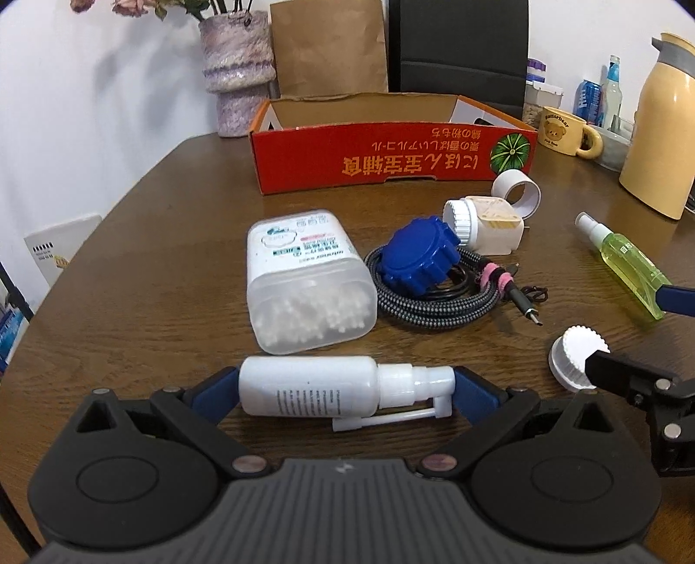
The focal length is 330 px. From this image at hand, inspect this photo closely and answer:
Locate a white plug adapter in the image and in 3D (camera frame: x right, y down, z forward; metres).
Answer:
[495, 229], at (0.112, -0.045, 0.221)

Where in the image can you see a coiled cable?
(435, 303)

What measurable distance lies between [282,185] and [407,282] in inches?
7.83

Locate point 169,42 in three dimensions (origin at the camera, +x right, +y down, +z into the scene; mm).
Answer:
(-371, -518, 453)

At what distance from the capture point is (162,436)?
0.266 ft

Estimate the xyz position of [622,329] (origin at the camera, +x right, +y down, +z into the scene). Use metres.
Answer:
(0.206, 0.029, 0.174)

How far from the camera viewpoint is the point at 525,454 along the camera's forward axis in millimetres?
56

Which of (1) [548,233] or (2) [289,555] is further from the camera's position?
(1) [548,233]

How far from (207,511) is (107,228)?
0.389 m

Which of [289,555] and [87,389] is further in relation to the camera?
[87,389]

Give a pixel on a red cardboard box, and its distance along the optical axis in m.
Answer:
[391, 160], 0.316 m

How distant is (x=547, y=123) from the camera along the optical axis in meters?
0.474

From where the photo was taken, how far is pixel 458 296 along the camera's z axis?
0.189 meters

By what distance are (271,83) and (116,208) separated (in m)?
0.371

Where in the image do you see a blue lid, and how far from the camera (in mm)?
(419, 256), 181 mm

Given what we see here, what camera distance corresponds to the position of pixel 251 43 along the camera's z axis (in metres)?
0.410

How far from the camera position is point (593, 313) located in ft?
0.615

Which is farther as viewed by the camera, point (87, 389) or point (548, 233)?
point (548, 233)

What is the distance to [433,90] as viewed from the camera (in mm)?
486

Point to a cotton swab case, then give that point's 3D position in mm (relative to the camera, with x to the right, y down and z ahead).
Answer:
[303, 277], at (-21, -6, 159)

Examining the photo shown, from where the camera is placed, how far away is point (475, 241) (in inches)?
8.60

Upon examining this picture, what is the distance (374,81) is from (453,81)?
14.5 cm

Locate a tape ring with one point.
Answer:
(516, 191)
